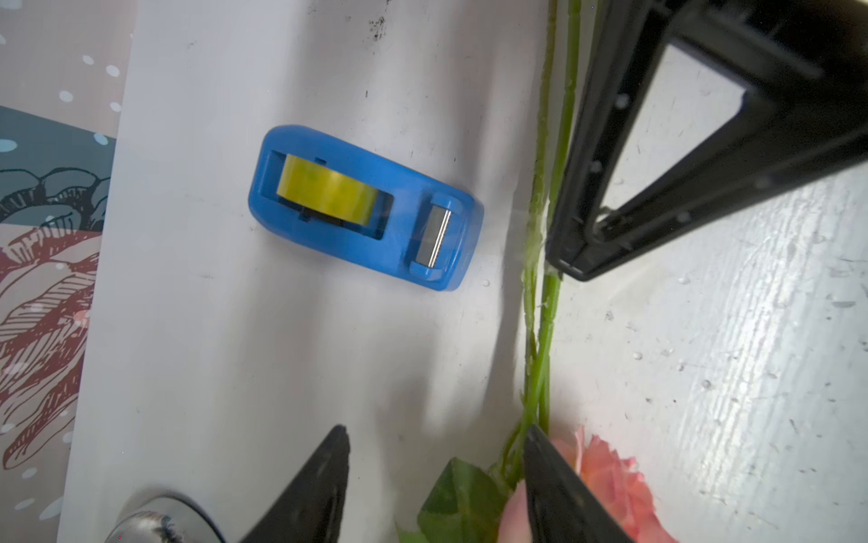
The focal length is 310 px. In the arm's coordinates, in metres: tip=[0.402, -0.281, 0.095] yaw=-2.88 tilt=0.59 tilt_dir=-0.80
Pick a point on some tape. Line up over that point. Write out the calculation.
Tape: at (328, 191)
Where the gripper would land: (477, 366)
Gap right in the picture ≈ -0.055 m
Gap up in the picture ≈ 0.083 m
Picture right, in the arm's axes = (cos(yaw), sin(yaw)) = (cos(-2.88), sin(-2.88)) = (-0.966, -0.259)
Picture up, in the arm's axes = (-sin(yaw), cos(yaw)) = (0.259, -0.966)
Move = gap right × picture right + gap up × picture up = -0.055 × (-0.966, -0.259) + 0.083 × (0.259, -0.966) = (0.075, -0.066) m
New position = tip + move = (0.402, -0.281) + (0.075, -0.066) = (0.477, -0.347) m
Distance to move = √(0.075² + (-0.066)²) = 0.100 m
Lined up already (within 0.02 m)? 0.100 ≥ 0.02, so no
